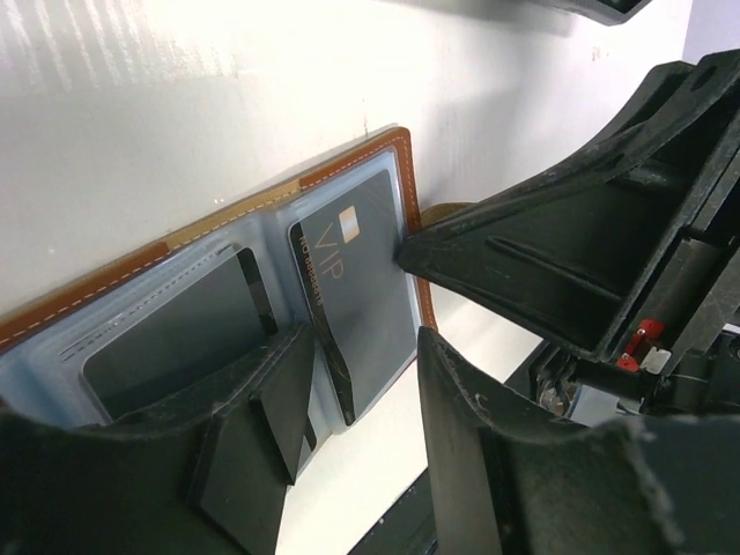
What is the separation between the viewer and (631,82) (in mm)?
374

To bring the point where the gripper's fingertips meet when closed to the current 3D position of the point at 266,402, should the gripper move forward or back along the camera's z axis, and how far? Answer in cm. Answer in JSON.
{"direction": "back", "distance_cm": 5.6}

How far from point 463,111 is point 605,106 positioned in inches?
7.80

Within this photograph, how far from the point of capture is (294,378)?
0.124 metres

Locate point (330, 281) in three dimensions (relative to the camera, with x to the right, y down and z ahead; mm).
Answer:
(-16, 0, 157)

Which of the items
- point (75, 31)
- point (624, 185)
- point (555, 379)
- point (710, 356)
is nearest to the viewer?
point (75, 31)

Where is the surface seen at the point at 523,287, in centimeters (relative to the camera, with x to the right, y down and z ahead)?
(5.5, 0.2, 16.7)

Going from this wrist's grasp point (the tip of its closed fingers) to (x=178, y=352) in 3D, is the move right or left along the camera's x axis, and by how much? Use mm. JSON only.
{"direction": "left", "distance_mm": 49}

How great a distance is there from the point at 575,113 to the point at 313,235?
0.787ft

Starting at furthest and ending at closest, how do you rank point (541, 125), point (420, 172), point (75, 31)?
point (541, 125), point (420, 172), point (75, 31)

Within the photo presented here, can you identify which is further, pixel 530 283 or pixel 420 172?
pixel 420 172

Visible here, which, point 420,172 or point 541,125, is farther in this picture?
point 541,125

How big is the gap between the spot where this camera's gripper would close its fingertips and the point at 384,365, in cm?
4.8

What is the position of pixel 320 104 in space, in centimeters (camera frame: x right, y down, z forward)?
(-1.7, -5.7, 14.6)

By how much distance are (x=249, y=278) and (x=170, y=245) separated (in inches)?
0.99

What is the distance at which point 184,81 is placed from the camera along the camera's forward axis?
0.369 feet

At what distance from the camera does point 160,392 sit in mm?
122

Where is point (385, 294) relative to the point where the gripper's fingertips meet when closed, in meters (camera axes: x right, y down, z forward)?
(0.009, -0.011, 0.034)

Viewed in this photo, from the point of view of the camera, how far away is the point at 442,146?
0.200 metres

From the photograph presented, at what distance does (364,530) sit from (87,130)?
0.216m

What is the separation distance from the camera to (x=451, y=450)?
77 millimetres

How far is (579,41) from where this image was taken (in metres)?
0.281

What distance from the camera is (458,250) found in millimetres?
171

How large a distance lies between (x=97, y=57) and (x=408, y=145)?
109 mm

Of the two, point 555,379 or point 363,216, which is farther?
point 555,379

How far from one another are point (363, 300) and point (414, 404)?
0.089m

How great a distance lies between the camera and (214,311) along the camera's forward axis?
129mm
